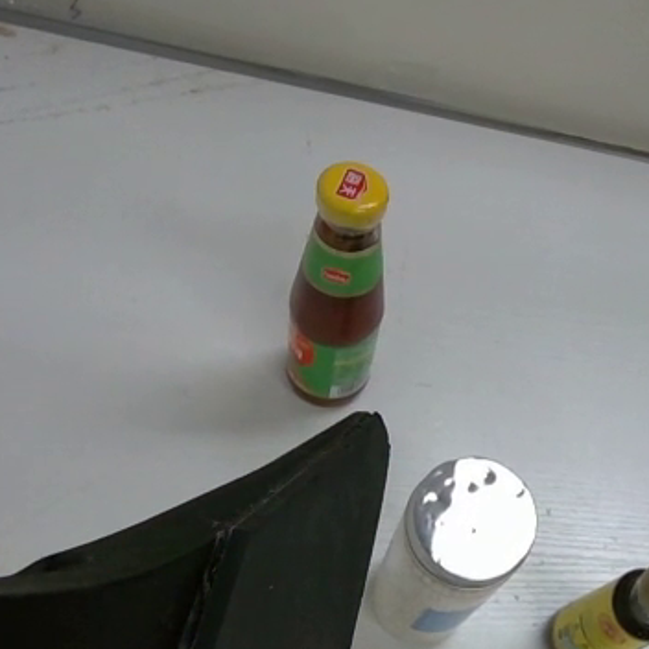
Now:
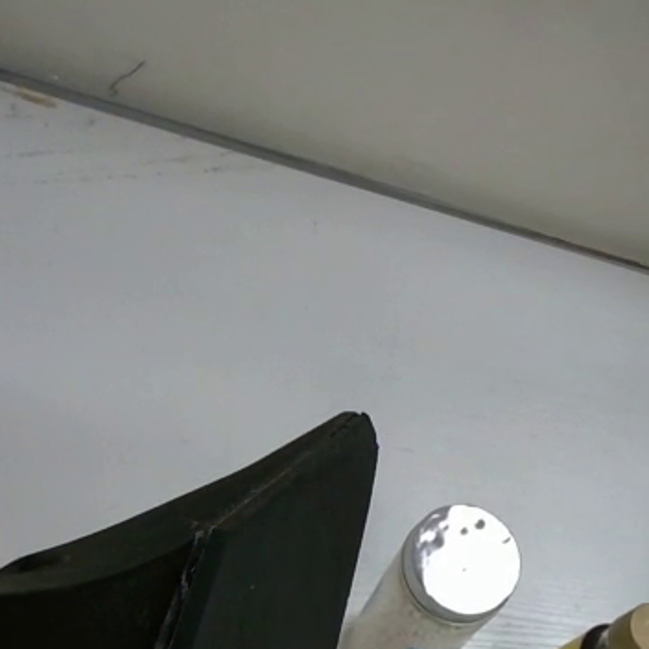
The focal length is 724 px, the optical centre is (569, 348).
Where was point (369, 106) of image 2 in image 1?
[354, 3]
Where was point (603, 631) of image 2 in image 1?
[637, 578]
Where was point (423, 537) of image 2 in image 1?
[425, 498]
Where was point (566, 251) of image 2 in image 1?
[588, 151]
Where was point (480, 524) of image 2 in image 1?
[490, 478]
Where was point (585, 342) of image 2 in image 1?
[612, 251]
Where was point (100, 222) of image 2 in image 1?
[76, 161]
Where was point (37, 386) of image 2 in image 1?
[26, 346]
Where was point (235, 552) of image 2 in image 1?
on the gripper
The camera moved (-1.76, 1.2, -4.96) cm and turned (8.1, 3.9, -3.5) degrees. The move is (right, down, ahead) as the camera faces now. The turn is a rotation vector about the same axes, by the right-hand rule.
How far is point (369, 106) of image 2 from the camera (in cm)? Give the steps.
Same point in image 1: (354, 3)
Lens distortion: small
With the camera's turn undone = (354, 3) rotated by (-8.1, -3.9, 3.5) degrees = (331, 102)
Disparity in x = 331 − 369 = -38 px
Pixels from centre = 331 − 569 = -238 px
Depth = (focal length × move right − pixels from centre × move ahead) ÷ disparity = (724 × (-1.76) − (-238) × (-4.96)) ÷ (-38) = (-1274.24 − 1180.48) ÷ (-38) = -2454.72 ÷ (-38) = 64.6 cm
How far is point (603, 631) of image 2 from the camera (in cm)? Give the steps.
Same point in image 1: (637, 578)
Lens distortion: small
With the camera's turn undone = (637, 578) rotated by (-8.1, -3.9, 3.5) degrees = (572, 698)
Disparity in y = 698 − 631 = 67 px
Pixels from centre = 698 − 348 = 350 px
Depth = (focal length × move down − pixels from centre × move ahead) ÷ disparity = (724 × 1.2 − 350 × (-4.96)) ÷ 67 = (868.8 − (-1736)) ÷ 67 = 2604.8 ÷ 67 = 38.9 cm
